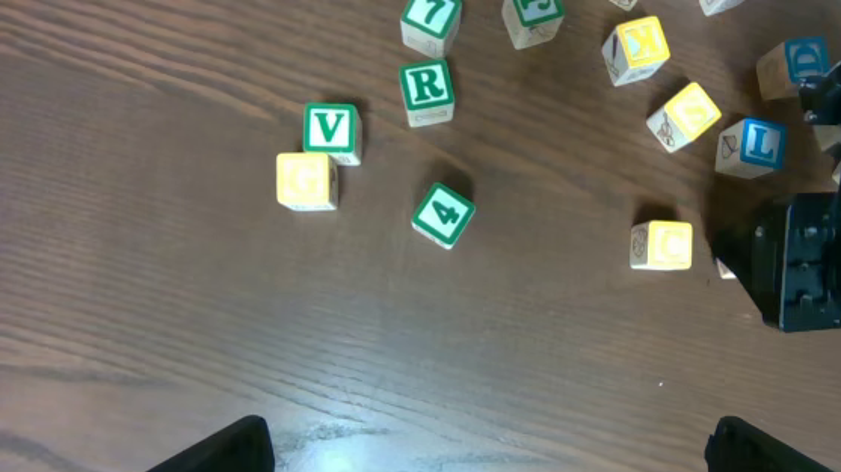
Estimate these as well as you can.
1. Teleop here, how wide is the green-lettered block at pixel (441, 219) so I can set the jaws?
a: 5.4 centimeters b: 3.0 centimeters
b
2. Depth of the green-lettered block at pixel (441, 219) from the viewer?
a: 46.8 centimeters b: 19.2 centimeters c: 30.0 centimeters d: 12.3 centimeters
c
